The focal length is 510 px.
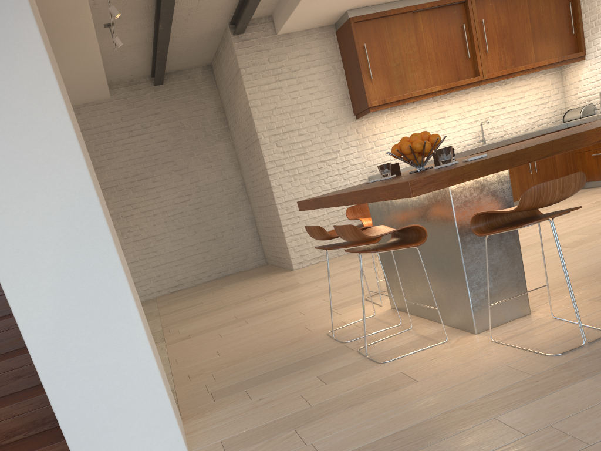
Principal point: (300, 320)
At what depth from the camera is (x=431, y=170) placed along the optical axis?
8.82 ft

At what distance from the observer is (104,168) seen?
7.31 metres

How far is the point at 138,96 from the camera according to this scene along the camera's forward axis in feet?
23.9

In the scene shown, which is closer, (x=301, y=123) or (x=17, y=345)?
(x=17, y=345)

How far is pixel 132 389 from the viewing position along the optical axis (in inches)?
85.8

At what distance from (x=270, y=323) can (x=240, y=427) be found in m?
1.90

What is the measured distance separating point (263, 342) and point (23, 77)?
2318 millimetres

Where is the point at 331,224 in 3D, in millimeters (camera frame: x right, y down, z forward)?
(410, -1282, 6813)

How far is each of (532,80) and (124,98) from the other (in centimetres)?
581

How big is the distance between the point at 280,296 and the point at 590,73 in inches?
217

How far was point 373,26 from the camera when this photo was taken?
611 cm

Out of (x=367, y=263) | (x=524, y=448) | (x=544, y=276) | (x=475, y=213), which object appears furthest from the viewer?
(x=367, y=263)

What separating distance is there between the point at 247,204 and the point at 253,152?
49.5 inches

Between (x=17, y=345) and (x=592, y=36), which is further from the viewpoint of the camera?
(x=592, y=36)

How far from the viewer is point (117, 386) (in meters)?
2.16

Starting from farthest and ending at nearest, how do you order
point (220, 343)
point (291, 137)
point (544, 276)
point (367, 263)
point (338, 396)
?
point (291, 137) → point (367, 263) → point (220, 343) → point (544, 276) → point (338, 396)

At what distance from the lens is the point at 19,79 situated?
1874 millimetres

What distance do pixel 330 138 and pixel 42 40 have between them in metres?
5.10

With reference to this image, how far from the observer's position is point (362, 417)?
224cm

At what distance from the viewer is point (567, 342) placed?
7.95 ft

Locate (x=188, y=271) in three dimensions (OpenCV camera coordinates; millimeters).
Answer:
(-1723, -769, 7886)

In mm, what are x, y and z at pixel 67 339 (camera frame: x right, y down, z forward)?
(-942, 74, 2072)

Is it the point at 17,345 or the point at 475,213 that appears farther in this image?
the point at 17,345
